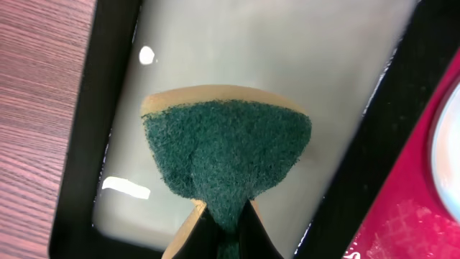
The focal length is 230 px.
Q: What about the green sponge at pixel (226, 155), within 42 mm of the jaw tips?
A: Yes
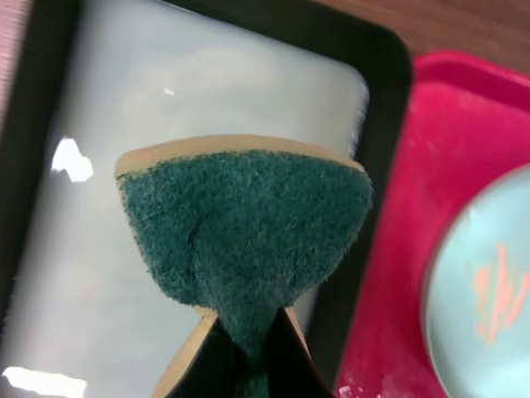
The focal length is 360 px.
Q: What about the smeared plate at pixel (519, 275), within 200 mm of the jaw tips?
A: No
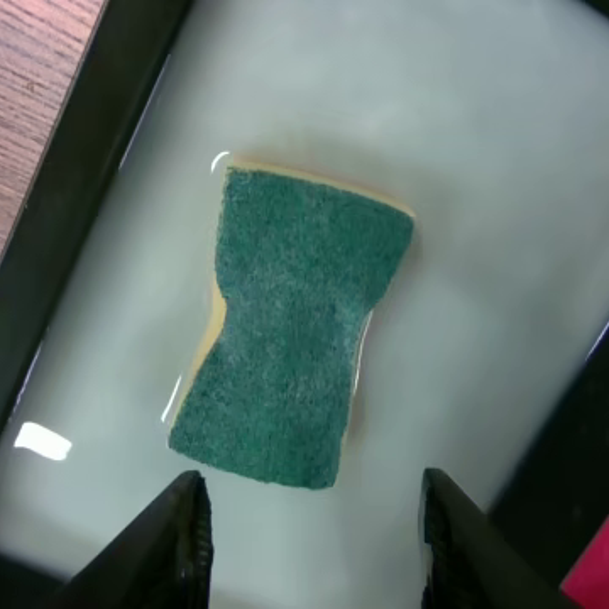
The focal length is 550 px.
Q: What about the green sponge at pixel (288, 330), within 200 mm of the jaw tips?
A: Yes
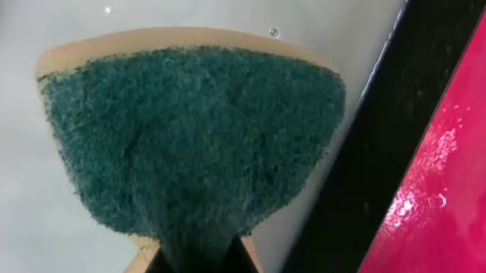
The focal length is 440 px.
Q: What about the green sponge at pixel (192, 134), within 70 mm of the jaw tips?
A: Yes
